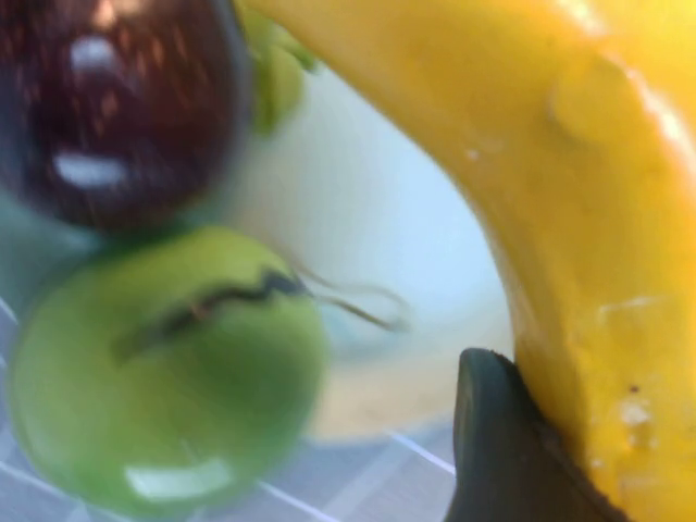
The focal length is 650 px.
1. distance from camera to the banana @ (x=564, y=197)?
The camera is 7.0 centimetres from the banana @ (x=564, y=197).
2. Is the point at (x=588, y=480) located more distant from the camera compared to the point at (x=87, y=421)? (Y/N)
N
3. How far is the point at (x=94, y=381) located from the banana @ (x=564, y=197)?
Approximately 11.6 centimetres.
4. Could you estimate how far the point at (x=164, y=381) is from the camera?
Close to 15.0 centimetres.
